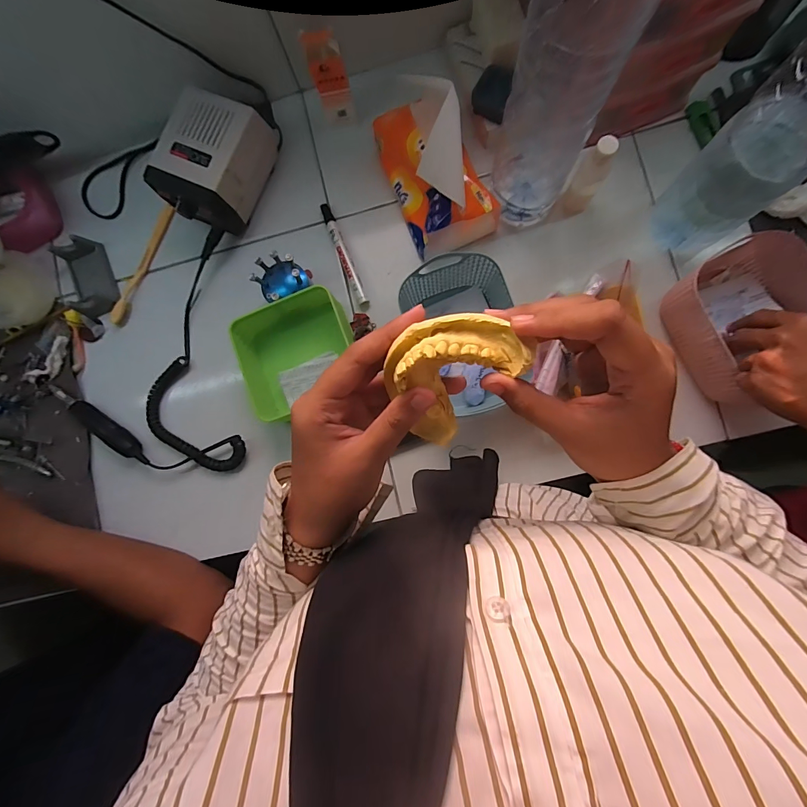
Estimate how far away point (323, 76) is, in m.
0.47
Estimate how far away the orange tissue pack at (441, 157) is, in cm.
44.9
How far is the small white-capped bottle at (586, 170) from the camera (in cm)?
44.6
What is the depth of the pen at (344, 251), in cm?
50.8
